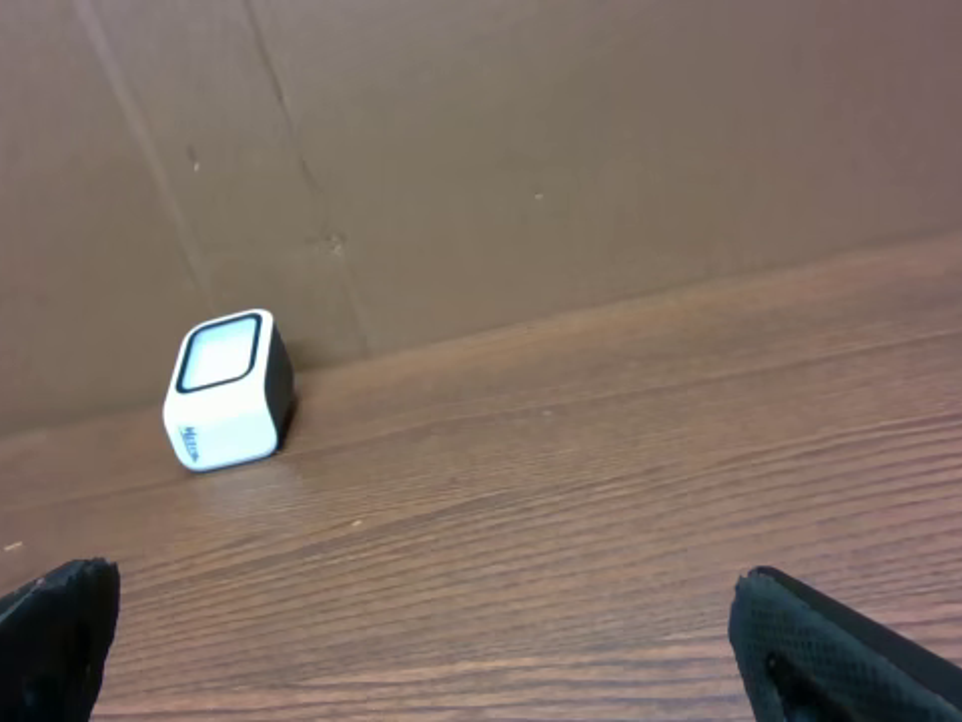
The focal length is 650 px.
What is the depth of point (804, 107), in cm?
53.0
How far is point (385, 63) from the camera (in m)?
0.548
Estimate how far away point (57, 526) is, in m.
0.538
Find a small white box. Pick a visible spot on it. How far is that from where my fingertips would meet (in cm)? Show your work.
Where the fingertips would meet: pixel (423, 597), depth ≈ 9.5 cm
Small white box: pixel (225, 392), depth ≈ 52.6 cm
Forward = object depth - fingertip depth = 52.6 - 9.5 = 43.1 cm
Right of the fingertips ≈ -16.1 cm
Down from the fingertips ≈ -0.8 cm
Total distance = √(forward² + right² + down²) = √(43.1² + (-16.1)² + (-0.8)²) = 46.0 cm
